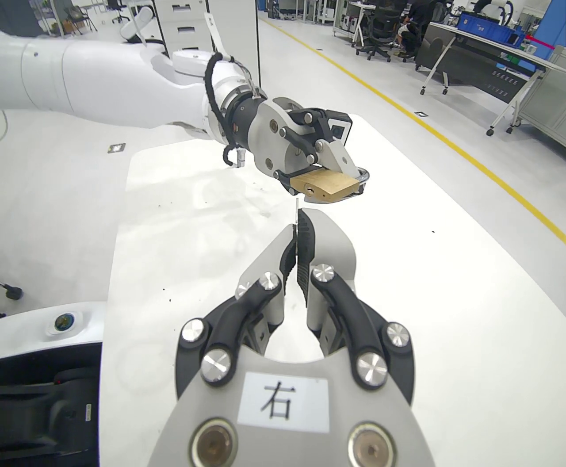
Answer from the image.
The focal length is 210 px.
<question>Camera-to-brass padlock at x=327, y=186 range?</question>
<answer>about 0.16 m</answer>
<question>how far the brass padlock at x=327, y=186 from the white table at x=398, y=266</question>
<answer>about 0.21 m</answer>
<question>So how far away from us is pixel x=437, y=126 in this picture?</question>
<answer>about 2.19 m</answer>
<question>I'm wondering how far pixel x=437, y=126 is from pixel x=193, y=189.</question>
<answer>about 2.71 m</answer>
